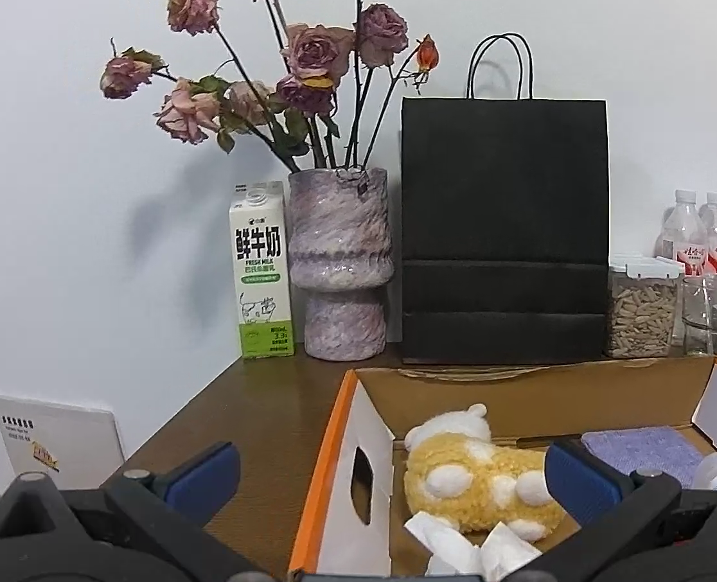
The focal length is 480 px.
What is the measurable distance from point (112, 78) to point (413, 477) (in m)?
0.548

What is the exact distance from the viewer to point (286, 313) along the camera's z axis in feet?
2.075

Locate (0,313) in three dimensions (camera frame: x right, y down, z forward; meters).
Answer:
(-0.801, 0.031, 0.851)

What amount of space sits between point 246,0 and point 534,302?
625 mm

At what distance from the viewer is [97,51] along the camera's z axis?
0.704 meters

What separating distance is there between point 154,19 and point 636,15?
774mm

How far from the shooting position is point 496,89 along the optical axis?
2.024ft

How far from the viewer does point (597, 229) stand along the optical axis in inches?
20.38

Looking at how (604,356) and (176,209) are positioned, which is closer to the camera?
(604,356)

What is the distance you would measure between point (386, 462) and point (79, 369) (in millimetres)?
763

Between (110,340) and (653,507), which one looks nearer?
(653,507)

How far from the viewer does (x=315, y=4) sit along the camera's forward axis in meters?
0.633

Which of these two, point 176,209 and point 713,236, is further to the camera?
point 176,209

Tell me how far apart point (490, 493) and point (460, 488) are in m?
0.018

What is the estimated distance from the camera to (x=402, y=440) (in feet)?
1.232

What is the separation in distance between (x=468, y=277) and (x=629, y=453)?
0.977 ft

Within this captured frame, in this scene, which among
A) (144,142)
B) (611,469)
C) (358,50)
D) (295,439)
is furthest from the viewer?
(144,142)

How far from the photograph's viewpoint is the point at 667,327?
531 millimetres

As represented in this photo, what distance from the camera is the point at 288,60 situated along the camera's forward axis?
1.501ft

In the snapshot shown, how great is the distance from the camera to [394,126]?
0.646 meters

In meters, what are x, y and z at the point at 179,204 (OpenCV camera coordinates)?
(-0.289, -0.142, 0.729)

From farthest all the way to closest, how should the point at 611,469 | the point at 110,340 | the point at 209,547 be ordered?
the point at 110,340, the point at 611,469, the point at 209,547

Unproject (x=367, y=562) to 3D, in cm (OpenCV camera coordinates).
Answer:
(0.2, 13.3, 21.0)
